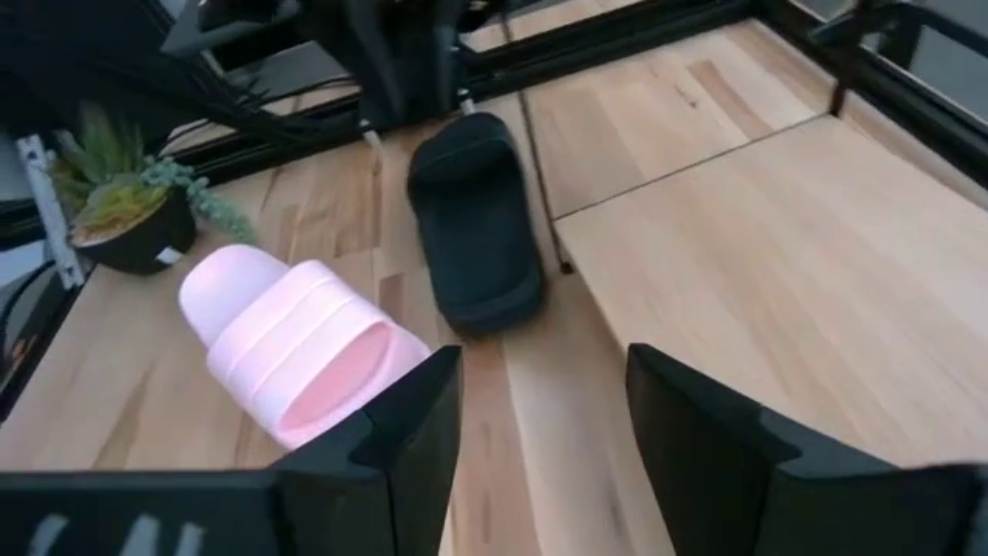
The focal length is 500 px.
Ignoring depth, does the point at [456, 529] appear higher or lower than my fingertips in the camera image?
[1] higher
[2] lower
[2]
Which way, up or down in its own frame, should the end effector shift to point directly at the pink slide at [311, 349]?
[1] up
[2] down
[2]
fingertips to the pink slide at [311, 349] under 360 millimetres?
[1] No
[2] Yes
[2]
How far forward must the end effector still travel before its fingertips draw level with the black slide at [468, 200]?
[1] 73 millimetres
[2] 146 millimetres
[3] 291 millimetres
[3]
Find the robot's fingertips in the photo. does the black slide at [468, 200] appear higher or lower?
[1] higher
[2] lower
[1]
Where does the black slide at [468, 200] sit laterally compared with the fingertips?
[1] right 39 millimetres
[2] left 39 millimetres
[2]
